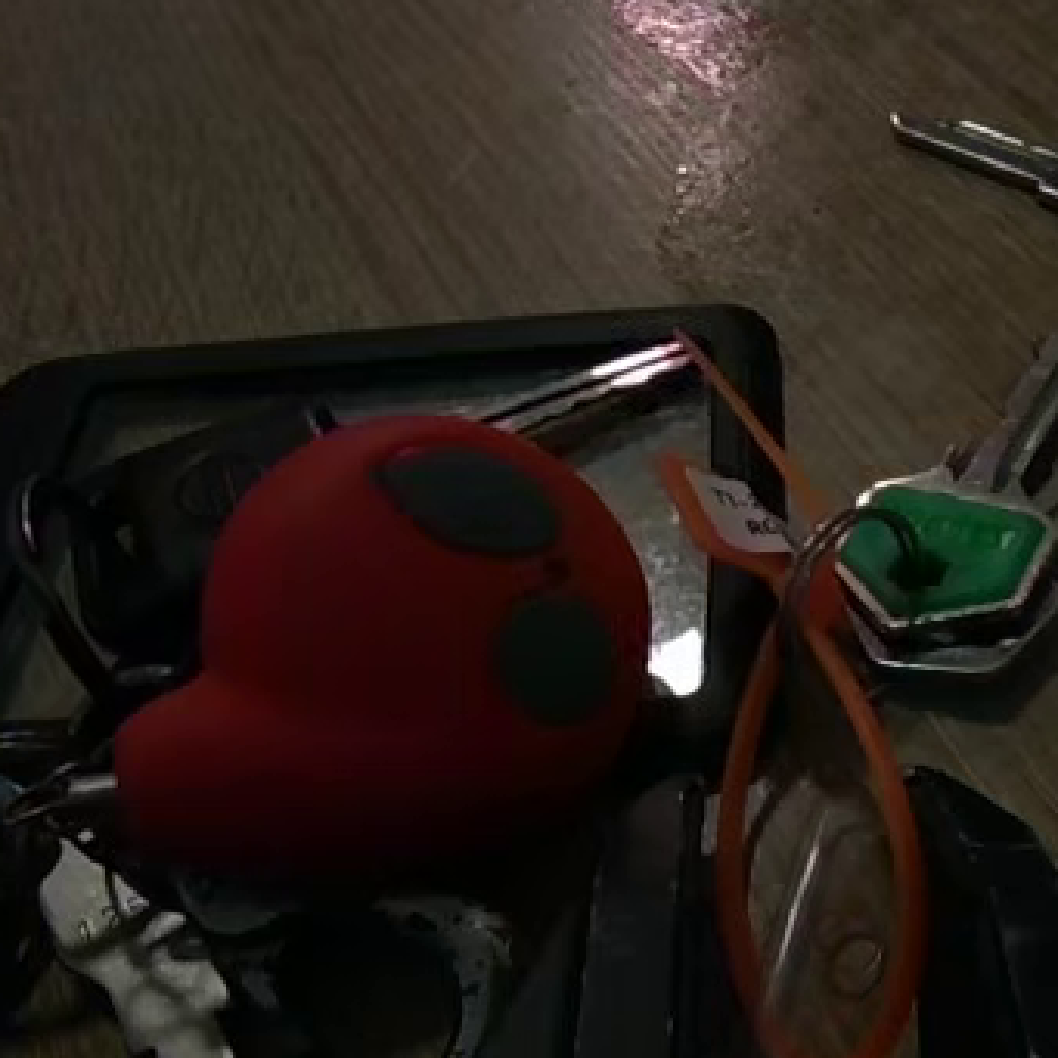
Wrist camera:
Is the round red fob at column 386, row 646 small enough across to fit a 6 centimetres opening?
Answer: Yes
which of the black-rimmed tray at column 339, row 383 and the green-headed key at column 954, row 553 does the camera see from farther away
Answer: The black-rimmed tray
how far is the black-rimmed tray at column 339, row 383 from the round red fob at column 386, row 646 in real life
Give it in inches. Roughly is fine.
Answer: ~3 inches
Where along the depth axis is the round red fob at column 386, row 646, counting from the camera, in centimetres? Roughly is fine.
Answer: ~10 centimetres
